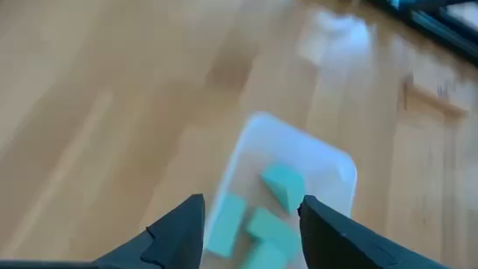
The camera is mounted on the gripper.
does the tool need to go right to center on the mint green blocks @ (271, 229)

Yes.

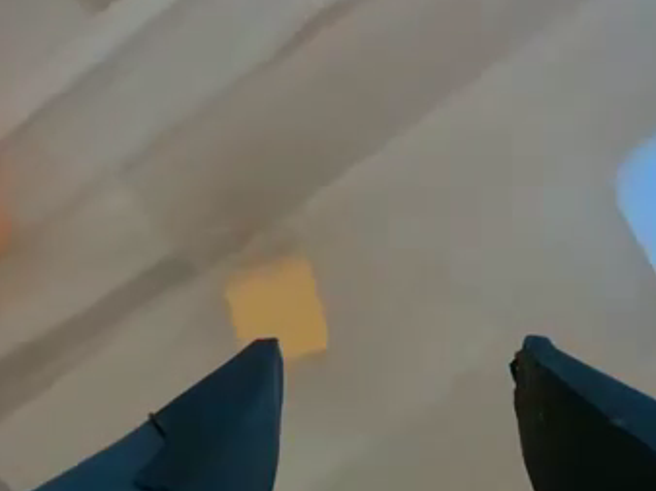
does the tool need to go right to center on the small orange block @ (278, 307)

No.

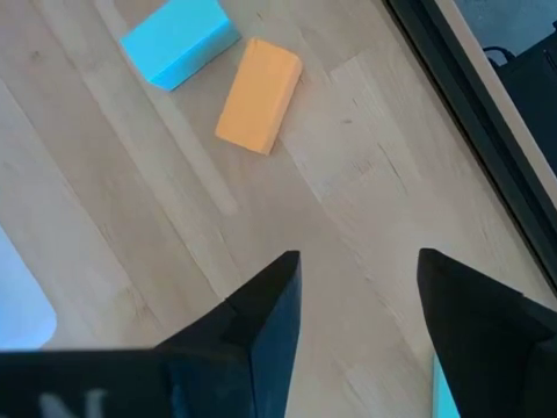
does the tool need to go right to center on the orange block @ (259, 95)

No.

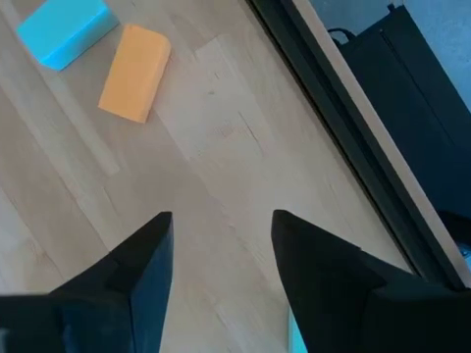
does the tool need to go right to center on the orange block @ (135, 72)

No.

